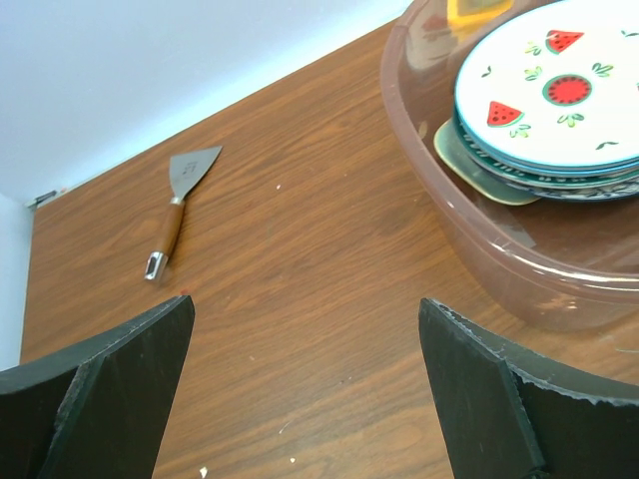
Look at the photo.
are your jaws right of the wooden handle?
Answer: yes
Okay, so there's the fruit-marked plate seen at (546, 89). Is the bowl seen at (584, 291) farther from the camera than that, or closer?
Answer: closer
I need the image direction: is the wooden handle up or down from the fruit-marked plate seen at (546, 89) in this shot?
Answer: down
Where is the fruit-marked plate seen at (546, 89) vertically in the frame compared to the bowl seen at (584, 291), up or down?
Answer: up
In which direction, left or right, would the bowl seen at (584, 291) need to slide to be horizontally centred in this wrist-camera image?
Answer: left
